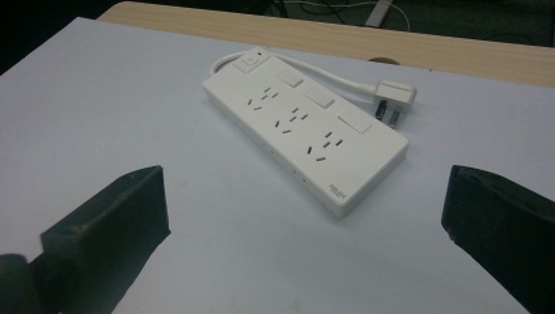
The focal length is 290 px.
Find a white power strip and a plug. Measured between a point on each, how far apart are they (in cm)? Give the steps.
White power strip: pixel (331, 145), depth ≈ 24.6 cm
Plug: pixel (395, 94), depth ≈ 25.5 cm
Difference in the image plane ≈ 7.5 cm
Depth difference = 25.5 − 24.6 = 0.9 cm
Total distance = √(difference in the image plane² + depth difference²) = √(7.5² + 0.9²) = 7.6 cm
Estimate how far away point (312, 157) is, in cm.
24.3
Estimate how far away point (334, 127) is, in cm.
25.6
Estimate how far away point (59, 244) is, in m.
0.06
